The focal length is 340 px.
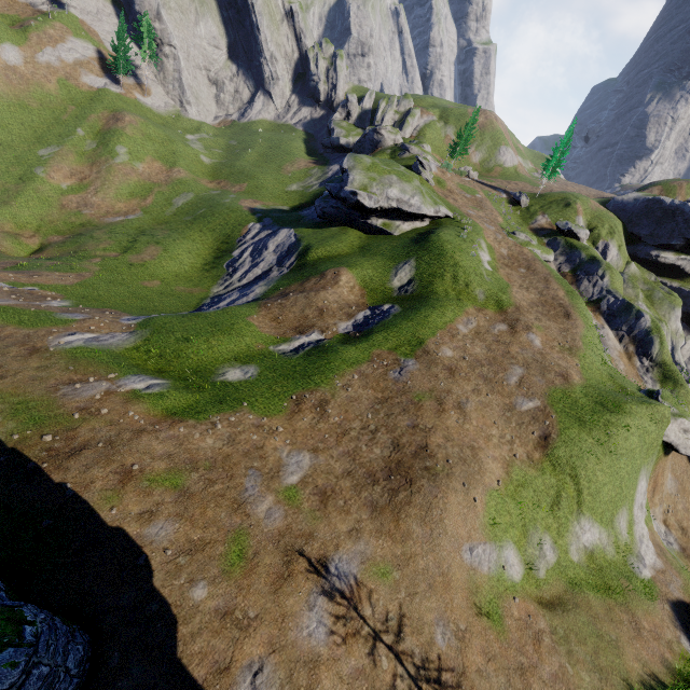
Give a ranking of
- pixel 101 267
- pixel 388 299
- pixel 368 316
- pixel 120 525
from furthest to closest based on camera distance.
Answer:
pixel 101 267 → pixel 388 299 → pixel 368 316 → pixel 120 525

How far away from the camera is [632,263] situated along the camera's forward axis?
49688mm

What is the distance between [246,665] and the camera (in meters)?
10.5

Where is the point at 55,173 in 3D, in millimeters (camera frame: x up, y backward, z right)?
(23676, -47500, -39855)

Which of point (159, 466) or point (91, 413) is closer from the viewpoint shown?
point (159, 466)

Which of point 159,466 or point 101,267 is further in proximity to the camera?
point 101,267

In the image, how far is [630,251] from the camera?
52.8m

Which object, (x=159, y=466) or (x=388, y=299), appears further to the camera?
(x=388, y=299)

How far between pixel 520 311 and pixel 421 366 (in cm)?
1318

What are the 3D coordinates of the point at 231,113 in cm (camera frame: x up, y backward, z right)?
(5023, -7494, -2471)

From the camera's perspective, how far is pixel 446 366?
23562 mm

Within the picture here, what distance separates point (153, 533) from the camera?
12.7m

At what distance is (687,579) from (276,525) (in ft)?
85.4

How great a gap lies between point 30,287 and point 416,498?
34.4 m

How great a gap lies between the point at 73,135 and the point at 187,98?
2560cm

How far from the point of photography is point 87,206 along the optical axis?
46.8 metres

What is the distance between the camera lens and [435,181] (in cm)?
4909

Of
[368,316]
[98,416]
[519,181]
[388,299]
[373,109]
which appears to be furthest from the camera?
[373,109]

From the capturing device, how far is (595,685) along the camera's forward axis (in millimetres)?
13844

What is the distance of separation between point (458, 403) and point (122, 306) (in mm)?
29306

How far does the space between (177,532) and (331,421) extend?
8.89 metres

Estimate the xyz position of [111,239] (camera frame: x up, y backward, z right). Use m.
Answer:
(12.72, -41.75, -28.25)

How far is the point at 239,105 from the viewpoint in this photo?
74.7 metres
